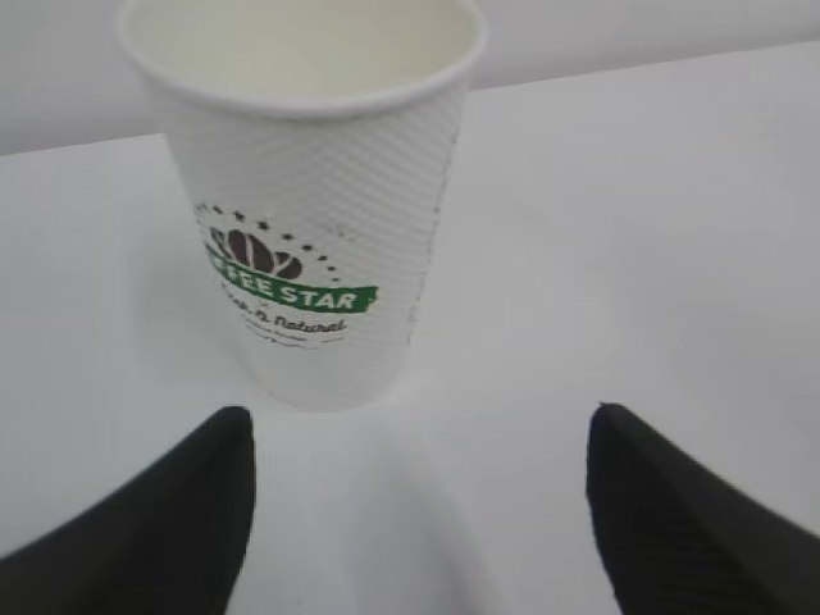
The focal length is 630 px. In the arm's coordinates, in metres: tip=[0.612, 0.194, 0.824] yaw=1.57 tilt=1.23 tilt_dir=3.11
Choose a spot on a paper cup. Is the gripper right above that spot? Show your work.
Paper cup: at (306, 204)
Going straight down, the gripper lands at: (397, 604)
Gap right in the picture ≈ -0.027 m
Gap up in the picture ≈ 0.045 m
Picture right, in the arm's axes = (cos(yaw), sin(yaw)) = (cos(1.57), sin(1.57)) = (0.001, 1.000)
Picture up, in the arm's axes = (-sin(yaw), cos(yaw)) = (-1.000, 0.001)
Move = gap right × picture right + gap up × picture up = -0.027 × (0.001, 1.000) + 0.045 × (-1.000, 0.001) = (-0.045, -0.027) m
Goal = tip + move = (0.612, 0.194) + (-0.045, -0.027) = (0.567, 0.167) m
Distance to move = √((-0.045)² + (-0.027)²) = 0.052 m
Lined up (within 0.02 m)? 0.052 ≥ 0.02, so no
